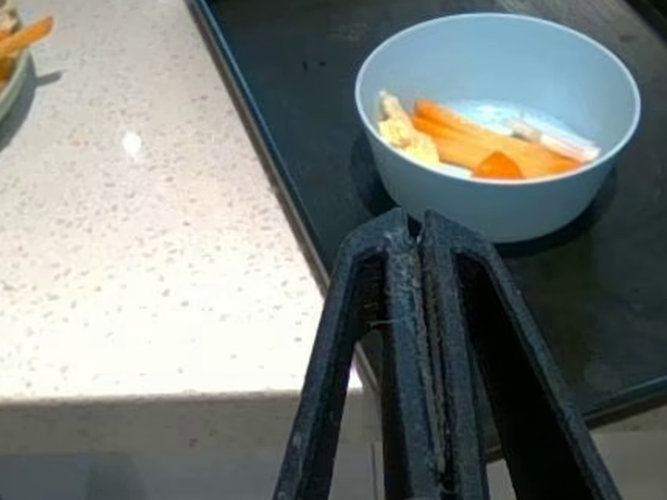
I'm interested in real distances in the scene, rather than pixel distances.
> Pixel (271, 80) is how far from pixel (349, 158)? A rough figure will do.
3 inches
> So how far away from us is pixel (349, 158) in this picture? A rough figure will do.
19 inches
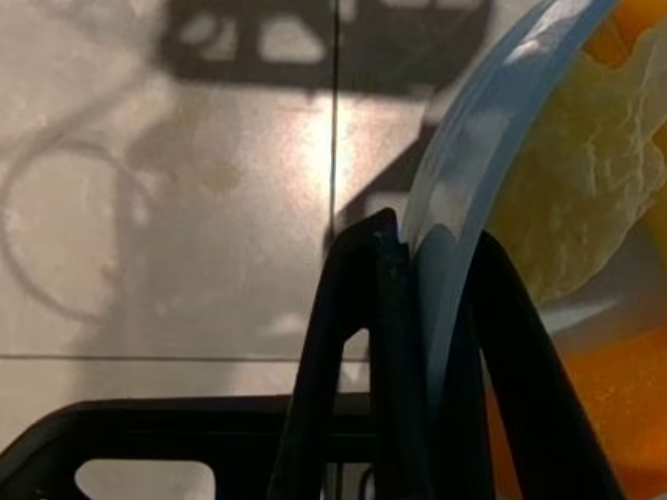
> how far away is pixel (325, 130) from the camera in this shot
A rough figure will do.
28 inches
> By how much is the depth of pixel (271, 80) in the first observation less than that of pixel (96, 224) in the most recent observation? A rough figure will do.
8 inches
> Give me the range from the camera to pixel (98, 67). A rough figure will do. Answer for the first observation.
22 inches
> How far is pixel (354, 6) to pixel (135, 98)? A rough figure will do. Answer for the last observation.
6 inches
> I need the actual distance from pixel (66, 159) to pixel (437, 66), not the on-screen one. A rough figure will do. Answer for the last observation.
11 inches
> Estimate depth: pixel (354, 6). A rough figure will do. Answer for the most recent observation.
27 inches
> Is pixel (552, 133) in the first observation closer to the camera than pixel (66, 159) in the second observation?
Yes
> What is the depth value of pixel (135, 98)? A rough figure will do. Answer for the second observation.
28 inches
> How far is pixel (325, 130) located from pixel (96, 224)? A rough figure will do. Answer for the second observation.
7 inches
